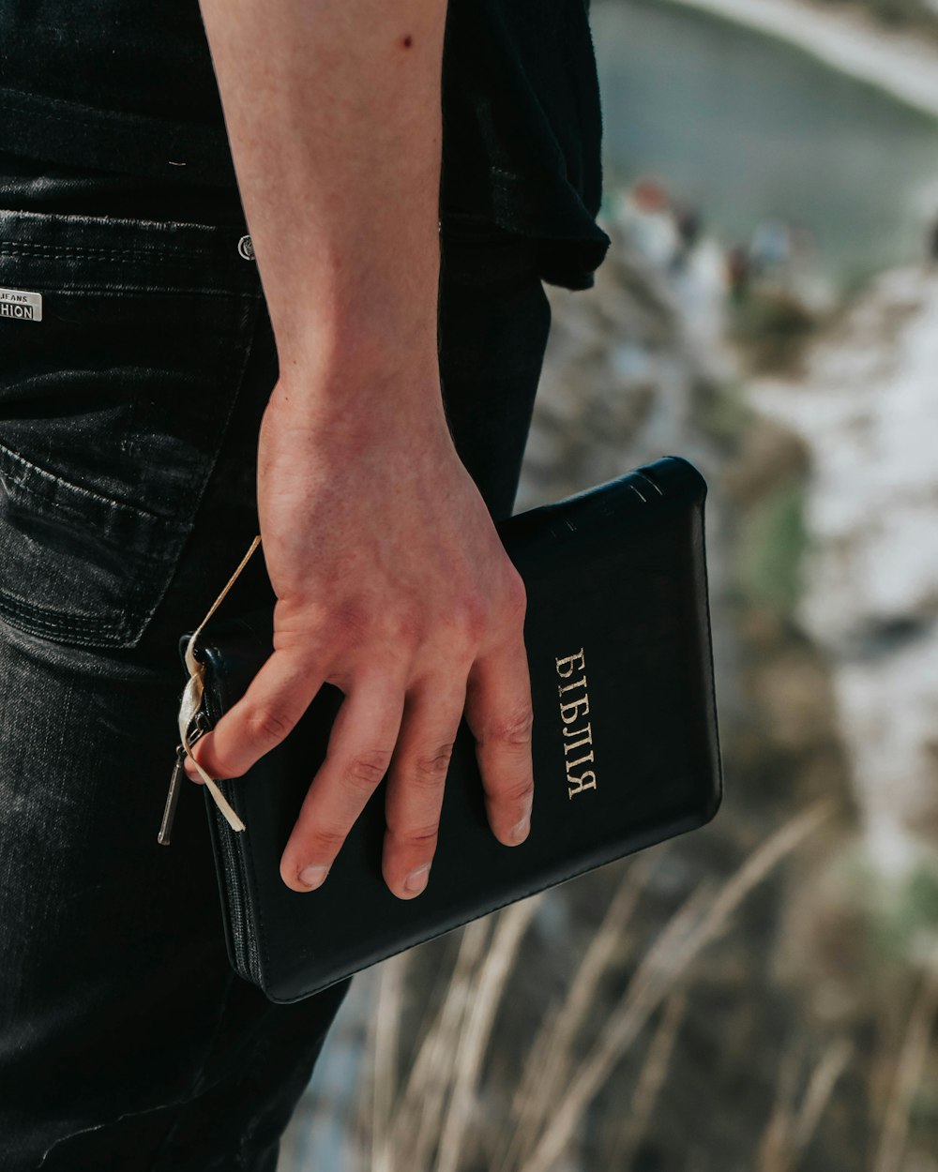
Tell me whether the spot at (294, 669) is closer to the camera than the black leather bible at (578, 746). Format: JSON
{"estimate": true}
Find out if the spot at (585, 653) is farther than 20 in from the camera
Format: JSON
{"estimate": true}
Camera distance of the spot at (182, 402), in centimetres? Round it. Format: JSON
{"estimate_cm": 66}
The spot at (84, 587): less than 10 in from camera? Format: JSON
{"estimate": false}
